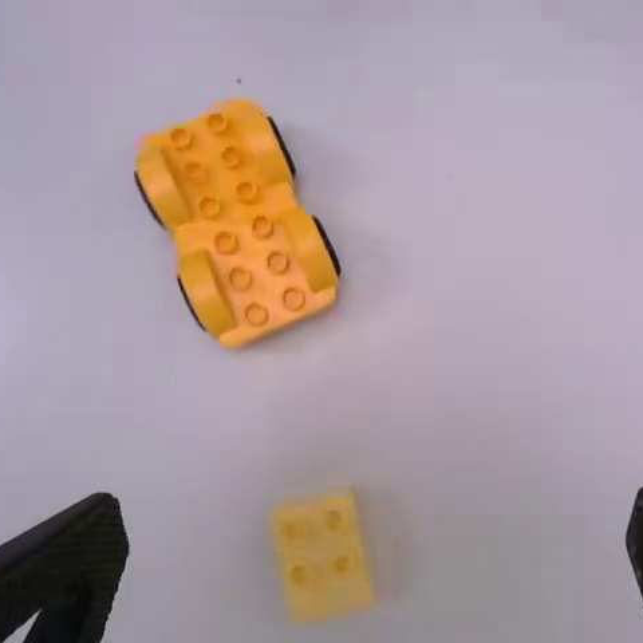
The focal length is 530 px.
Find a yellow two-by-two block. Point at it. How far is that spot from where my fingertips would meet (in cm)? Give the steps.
Where the fingertips would meet: pixel (375, 520), depth ≈ 9.5 cm
Yellow two-by-two block: pixel (323, 555), depth ≈ 19.5 cm
Ahead = object depth − fingertip depth = 19.5 − 9.5 = 10.0 cm
Right of the fingertips ≈ -1.8 cm
Down from the fingertips ≈ 5.0 cm
Total distance = √(ahead² + right² + down²) = √(10.0² + (-1.8)² + 5.0²) = 11.3 cm
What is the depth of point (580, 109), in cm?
24.2
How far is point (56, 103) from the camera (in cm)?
23.4
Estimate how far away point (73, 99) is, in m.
0.23
